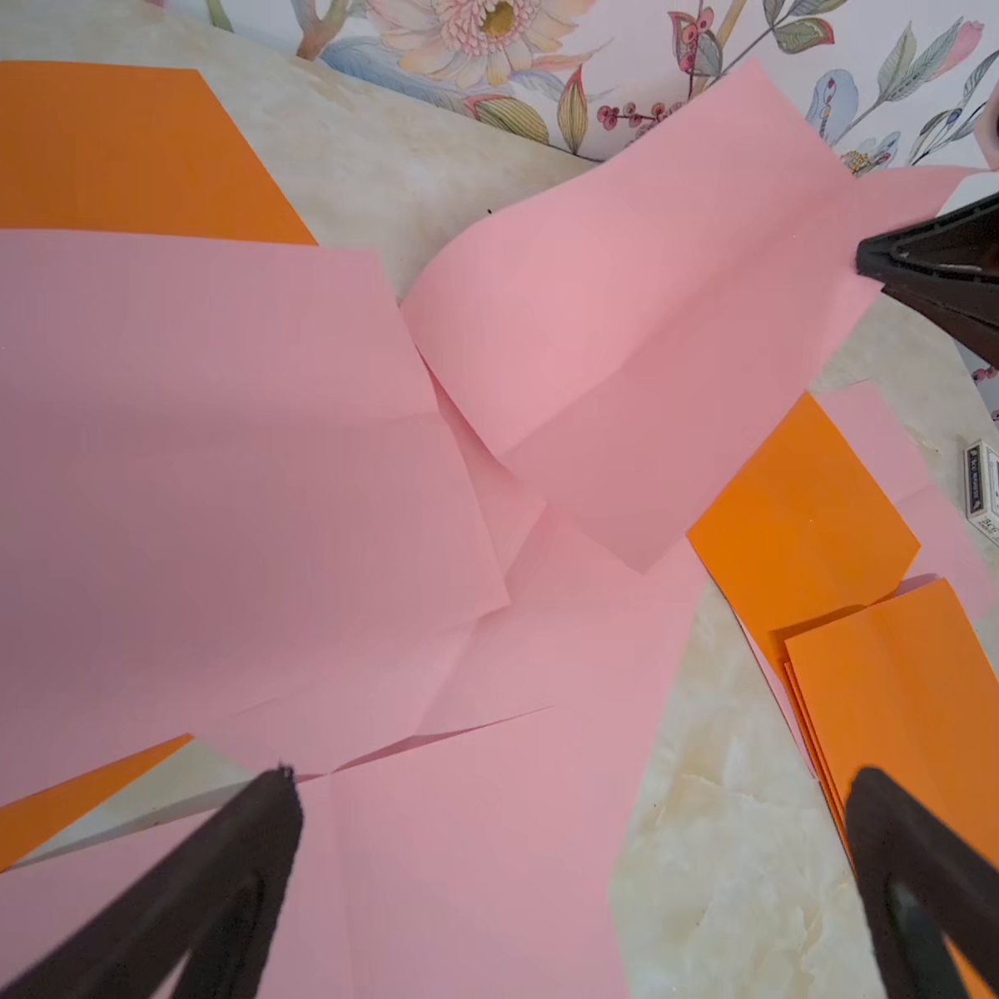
tcp to the pink paper near [135, 511] along the approach axis, how far
[A] 3 inches [B] 5 inches
Answer: [B] 5 inches
Fingertips to the creased orange sheet near [907, 709], what's the distance?
[A] 14 inches [B] 7 inches
Answer: [A] 14 inches
What's the horizontal offset of the pink paper near [135, 511] from the tool tip in this view?
[A] 7 inches right [B] 7 inches left
Answer: [B] 7 inches left
